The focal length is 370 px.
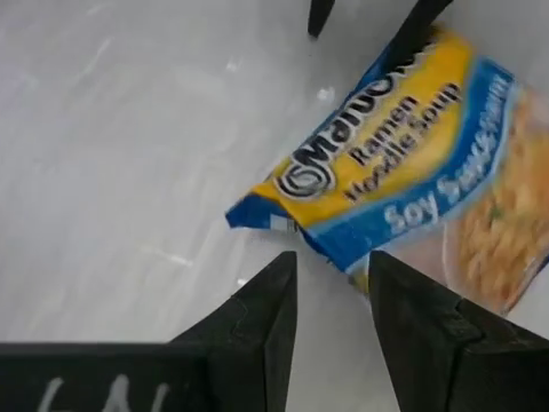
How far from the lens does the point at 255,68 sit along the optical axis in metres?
0.185

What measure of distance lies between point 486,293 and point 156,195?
139mm

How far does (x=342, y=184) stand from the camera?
0.441 feet

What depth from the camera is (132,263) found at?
0.160 metres

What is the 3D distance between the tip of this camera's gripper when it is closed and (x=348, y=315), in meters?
0.051

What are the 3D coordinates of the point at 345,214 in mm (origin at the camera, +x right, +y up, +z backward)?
(26, -3, -131)

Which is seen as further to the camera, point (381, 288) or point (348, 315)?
point (348, 315)

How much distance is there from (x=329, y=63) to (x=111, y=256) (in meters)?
0.136

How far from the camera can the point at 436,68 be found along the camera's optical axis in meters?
0.148

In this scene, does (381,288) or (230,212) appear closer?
(381,288)

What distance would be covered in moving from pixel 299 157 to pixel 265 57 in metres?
0.074

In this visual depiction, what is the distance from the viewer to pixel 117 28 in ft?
0.636

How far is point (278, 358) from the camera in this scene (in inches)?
2.87

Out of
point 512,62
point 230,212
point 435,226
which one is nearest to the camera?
point 435,226

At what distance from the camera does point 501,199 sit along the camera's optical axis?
130 mm

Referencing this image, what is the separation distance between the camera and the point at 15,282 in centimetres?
16.0

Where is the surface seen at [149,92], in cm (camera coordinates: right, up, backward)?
(-6.0, 5.5, -18.3)

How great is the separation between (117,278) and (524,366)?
152mm

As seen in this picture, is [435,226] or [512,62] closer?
[435,226]

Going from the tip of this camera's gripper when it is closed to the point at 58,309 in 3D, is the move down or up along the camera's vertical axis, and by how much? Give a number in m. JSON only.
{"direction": "down", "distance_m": 0.022}

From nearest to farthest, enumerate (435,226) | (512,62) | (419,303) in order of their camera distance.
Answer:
(419,303) → (435,226) → (512,62)

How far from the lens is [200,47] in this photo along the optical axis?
0.190 meters

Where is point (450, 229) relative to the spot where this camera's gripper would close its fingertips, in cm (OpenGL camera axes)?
(4.5, 1.2, -2.0)

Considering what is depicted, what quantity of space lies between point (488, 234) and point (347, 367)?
0.075m

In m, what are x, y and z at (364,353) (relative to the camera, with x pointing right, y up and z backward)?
(0.037, -0.060, -0.147)

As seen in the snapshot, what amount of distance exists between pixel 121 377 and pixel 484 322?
0.189 feet

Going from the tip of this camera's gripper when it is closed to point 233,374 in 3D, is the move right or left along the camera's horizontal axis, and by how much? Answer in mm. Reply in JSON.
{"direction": "left", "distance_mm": 23}
